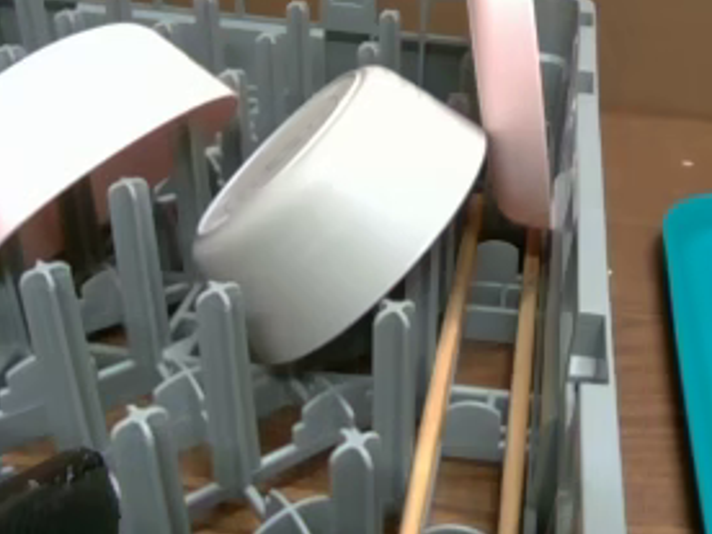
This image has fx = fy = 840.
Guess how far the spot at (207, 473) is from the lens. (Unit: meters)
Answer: Roughly 0.310 m.
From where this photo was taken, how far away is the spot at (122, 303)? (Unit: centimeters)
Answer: I'd estimate 33.3 cm.
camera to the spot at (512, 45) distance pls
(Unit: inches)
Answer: Estimated at 11.3 in.
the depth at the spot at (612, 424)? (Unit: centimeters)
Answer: It's about 19.3 cm away.
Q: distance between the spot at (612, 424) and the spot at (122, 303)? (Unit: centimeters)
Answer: Straight line: 20.2 cm.
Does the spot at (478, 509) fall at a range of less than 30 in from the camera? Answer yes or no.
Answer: Yes.
